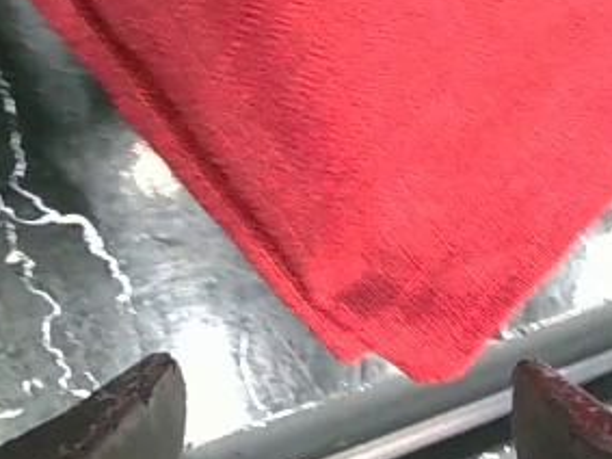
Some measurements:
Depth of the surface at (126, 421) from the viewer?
around 11.1 cm
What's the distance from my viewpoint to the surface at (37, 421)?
around 17.9 cm
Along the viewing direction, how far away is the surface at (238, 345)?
around 19.0 cm
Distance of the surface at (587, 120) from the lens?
around 18.7 cm
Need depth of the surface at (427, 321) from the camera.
around 19.0 cm
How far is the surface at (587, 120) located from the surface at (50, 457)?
around 13.9 cm
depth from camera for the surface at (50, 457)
around 9.6 cm
